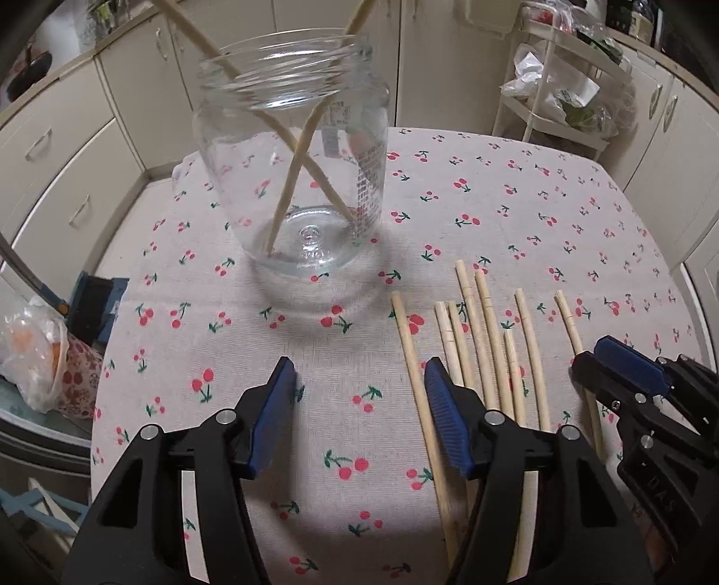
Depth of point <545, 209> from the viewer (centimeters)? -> About 17.8 centimeters from the camera.
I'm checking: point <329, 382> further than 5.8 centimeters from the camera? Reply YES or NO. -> YES
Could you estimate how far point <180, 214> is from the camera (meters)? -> Approximately 0.177 meters.
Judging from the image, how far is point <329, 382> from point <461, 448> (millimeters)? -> Around 66 millimeters.
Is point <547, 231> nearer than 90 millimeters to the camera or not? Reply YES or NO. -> NO
